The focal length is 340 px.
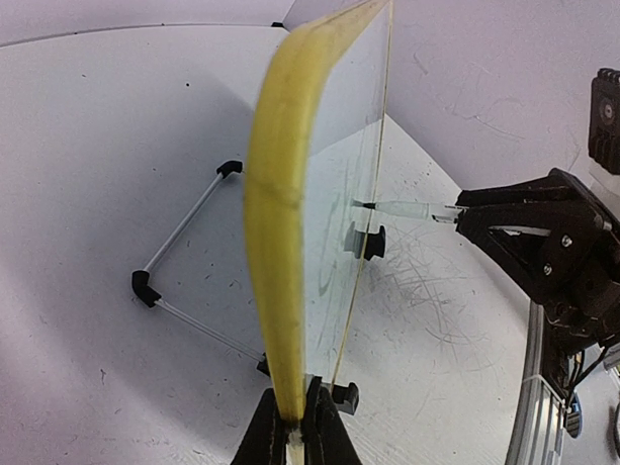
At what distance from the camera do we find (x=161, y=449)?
157 millimetres

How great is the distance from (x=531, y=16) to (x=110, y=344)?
706mm

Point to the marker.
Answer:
(409,211)

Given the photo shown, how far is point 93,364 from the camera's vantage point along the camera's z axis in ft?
0.54

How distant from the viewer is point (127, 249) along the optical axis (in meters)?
0.22

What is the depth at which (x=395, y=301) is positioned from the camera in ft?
1.08

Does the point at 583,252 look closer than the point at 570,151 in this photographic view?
Yes

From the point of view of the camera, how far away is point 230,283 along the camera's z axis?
9.75 inches

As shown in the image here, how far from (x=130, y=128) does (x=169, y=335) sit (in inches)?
7.68

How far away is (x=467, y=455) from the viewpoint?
0.848 ft

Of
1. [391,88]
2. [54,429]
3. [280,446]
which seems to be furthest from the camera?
[391,88]

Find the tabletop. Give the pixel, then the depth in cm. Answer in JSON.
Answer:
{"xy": [459, 302], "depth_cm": 38.6}

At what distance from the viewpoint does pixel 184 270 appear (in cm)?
23.4

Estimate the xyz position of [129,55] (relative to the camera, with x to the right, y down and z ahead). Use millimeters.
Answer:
(-218, -215, 340)

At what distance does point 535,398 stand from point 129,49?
2.245 feet

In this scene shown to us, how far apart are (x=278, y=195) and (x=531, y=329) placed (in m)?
0.57

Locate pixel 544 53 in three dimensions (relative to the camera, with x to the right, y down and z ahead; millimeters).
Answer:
(404, -302, 438)

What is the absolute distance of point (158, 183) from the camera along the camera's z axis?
0.26 m

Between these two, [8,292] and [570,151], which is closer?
[8,292]
